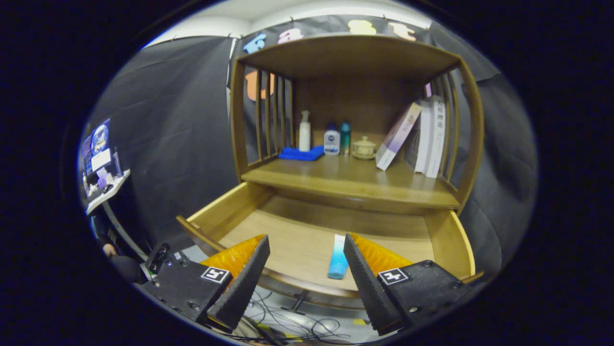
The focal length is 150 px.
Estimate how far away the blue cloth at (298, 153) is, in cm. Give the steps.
Actual size ≈ 16.0 cm
Edge pixels: (279, 154), (323, 152)
Size in the image = √((323 - 279)² + (154 - 152)²) = 44 px
Distance = focal length × actual size / size in the image = 150 × 16.0 / 44 = 54.5 cm
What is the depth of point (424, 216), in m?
0.34
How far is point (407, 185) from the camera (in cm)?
30.9
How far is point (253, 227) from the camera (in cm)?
34.9
